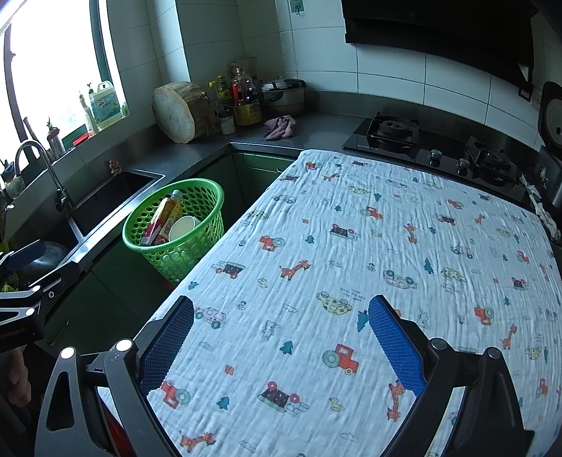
depth of the point at (152, 385)

Around 61 mm.

depth of the point at (251, 293)

Around 322 mm.

depth of the point at (135, 223)

Around 511 mm.

depth of the point at (365, 326)

Around 261 mm.

depth of the point at (463, 150)

Around 674 mm.

depth of the point at (280, 430)

Around 176 mm.

If I'm looking through this camera, how far away is the point at (147, 356)?

63 mm from the camera.

